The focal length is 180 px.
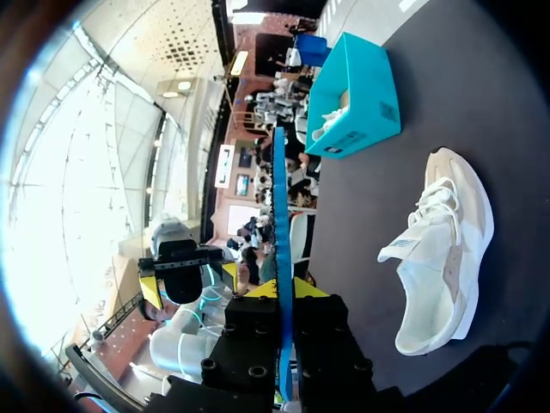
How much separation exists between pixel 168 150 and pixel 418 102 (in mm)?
6645

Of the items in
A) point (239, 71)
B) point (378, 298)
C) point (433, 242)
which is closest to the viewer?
point (433, 242)

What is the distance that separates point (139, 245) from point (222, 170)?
13.448 feet

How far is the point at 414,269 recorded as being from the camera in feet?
0.57

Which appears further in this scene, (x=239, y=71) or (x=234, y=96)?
(x=234, y=96)

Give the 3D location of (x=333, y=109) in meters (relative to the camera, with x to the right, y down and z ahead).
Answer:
(0.193, -0.427, 0.656)

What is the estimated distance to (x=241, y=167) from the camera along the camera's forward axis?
650.2 cm

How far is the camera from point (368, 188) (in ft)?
1.53

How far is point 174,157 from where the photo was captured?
5.25m

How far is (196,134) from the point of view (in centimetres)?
558.2

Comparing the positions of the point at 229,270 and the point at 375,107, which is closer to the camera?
the point at 229,270

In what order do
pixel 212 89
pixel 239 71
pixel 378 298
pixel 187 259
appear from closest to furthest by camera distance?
pixel 187 259, pixel 378 298, pixel 239 71, pixel 212 89

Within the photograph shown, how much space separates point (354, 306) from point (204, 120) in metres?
7.15

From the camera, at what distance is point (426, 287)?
15.9 centimetres

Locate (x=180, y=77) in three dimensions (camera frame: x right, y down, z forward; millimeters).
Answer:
(-3657, -4646, 4134)

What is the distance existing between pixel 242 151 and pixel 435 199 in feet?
22.65

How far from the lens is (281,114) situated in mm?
4235

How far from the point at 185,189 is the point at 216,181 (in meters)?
1.30

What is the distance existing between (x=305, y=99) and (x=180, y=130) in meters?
4.37

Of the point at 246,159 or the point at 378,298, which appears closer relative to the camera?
the point at 378,298

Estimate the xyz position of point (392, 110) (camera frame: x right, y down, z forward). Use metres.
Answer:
(0.239, -0.229, 0.313)

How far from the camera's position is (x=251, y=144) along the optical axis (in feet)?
20.99

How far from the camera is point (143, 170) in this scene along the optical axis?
420.1cm
